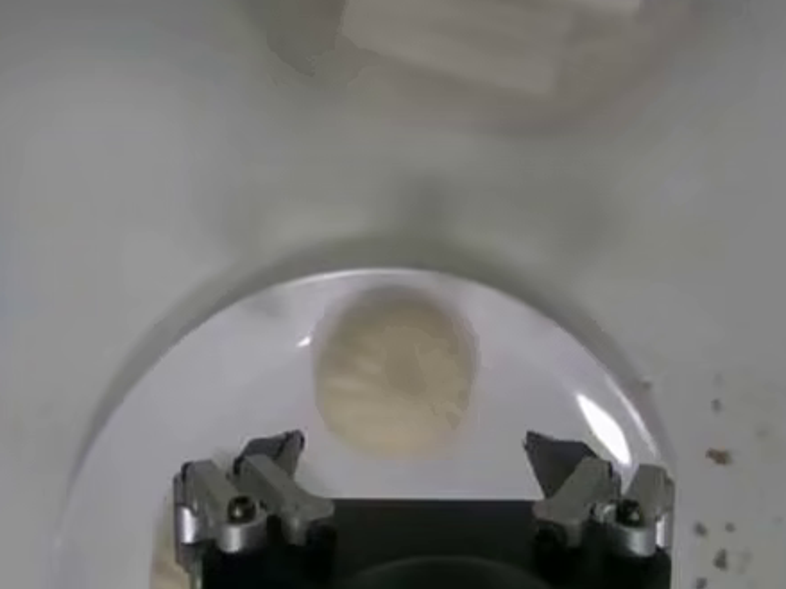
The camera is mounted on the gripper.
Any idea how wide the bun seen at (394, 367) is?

8.3 centimetres

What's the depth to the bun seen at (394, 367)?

28.3 centimetres

